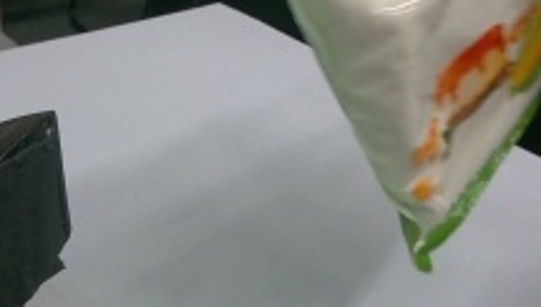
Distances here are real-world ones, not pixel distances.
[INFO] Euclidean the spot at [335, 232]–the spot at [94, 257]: 0.16 m
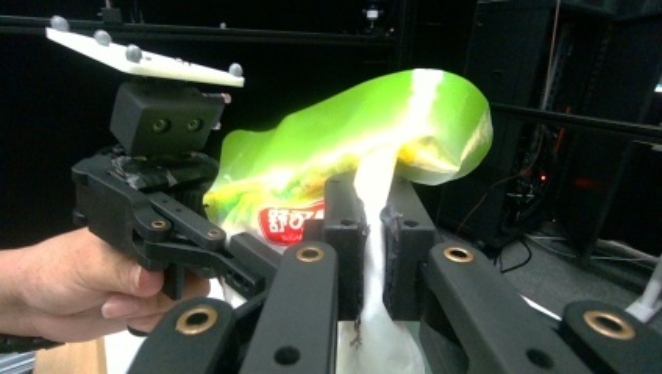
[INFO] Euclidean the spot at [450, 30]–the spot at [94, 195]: 1.50 m
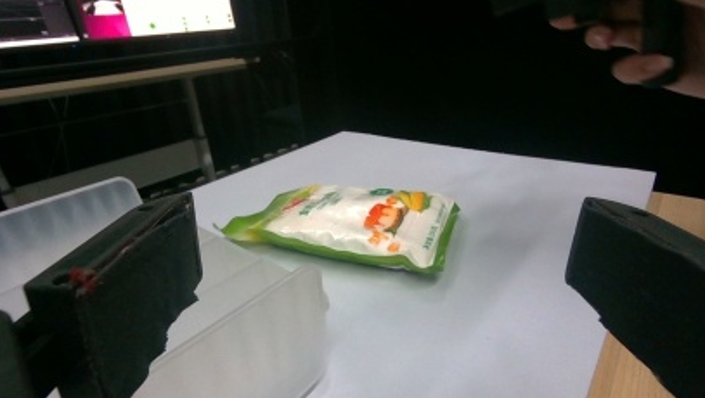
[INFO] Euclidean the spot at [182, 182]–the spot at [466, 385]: 2.09 m
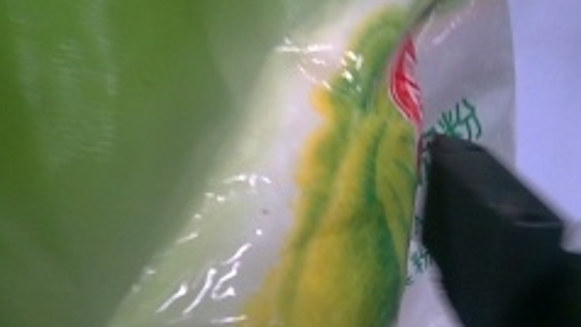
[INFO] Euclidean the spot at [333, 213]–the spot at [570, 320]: 0.04 m
